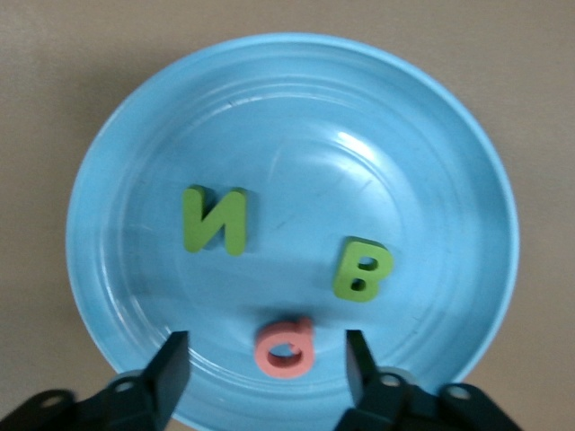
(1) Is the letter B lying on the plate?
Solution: Yes, it is.
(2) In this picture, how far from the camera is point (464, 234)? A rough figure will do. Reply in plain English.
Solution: The distance between the lens and point (464, 234) is 155 mm.
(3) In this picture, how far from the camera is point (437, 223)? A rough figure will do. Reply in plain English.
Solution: In camera coordinates, point (437, 223) has a depth of 158 mm.
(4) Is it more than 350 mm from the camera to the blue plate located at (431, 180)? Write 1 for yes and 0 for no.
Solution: 0
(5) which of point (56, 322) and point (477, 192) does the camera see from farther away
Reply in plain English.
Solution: Of point (56, 322) and point (477, 192), the one farther from the camera is point (56, 322).
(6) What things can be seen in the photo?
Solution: A blue plate, two green letters, a pink letter-shaped piece and two black gripper fingers on a tan surface.
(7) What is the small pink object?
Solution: A letter-shaped piece
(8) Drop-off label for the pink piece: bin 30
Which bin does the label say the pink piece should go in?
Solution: The label says it should go in bin 30.
